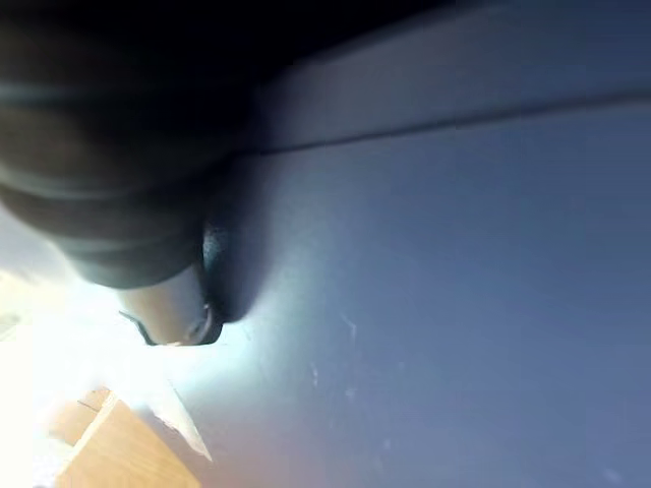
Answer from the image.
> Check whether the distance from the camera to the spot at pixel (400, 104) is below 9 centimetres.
yes
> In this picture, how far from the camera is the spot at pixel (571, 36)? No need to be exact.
6 centimetres
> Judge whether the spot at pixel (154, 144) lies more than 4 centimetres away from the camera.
yes
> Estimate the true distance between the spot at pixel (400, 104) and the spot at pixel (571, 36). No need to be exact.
4 centimetres
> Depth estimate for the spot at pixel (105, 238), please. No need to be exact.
7 centimetres
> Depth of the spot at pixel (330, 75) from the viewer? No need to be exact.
7 centimetres
